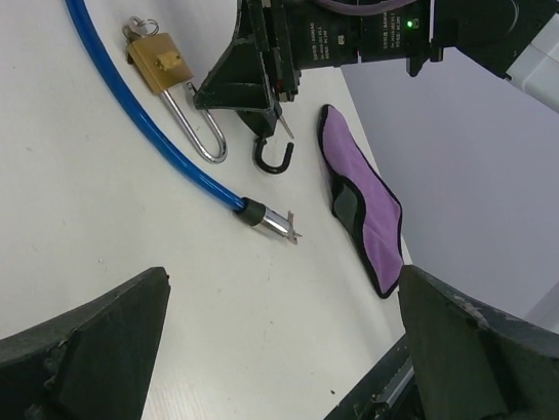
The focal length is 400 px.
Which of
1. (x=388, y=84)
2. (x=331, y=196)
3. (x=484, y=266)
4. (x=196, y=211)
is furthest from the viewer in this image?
(x=388, y=84)

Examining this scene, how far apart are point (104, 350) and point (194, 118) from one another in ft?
1.06

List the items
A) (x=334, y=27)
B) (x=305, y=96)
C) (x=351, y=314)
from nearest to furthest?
(x=334, y=27) → (x=351, y=314) → (x=305, y=96)

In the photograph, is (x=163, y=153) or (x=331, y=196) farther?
(x=331, y=196)

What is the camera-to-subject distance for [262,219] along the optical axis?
0.39m

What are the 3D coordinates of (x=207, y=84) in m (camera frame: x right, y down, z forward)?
(-0.065, -0.114, 0.369)

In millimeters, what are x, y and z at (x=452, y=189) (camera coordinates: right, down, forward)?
(347, -41, 793)

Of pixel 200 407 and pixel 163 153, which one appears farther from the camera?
pixel 163 153

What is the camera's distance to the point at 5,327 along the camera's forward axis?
206mm

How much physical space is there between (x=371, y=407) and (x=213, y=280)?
0.957 ft

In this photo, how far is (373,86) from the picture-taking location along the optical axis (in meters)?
0.88

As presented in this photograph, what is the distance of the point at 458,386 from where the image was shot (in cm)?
9.4

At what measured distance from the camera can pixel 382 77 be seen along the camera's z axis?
34.30 inches

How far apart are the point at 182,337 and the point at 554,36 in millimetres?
344

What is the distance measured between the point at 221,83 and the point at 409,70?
166 mm

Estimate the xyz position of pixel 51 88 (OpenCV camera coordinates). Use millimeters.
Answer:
(-156, -83, 278)

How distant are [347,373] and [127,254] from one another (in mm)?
294

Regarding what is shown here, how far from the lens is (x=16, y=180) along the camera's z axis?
0.24 m

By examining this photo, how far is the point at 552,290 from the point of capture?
0.41 metres

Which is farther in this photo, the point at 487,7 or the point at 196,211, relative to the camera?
the point at 196,211

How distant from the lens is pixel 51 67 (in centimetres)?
28.4

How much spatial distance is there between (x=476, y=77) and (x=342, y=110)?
270 mm

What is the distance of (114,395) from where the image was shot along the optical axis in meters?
0.10
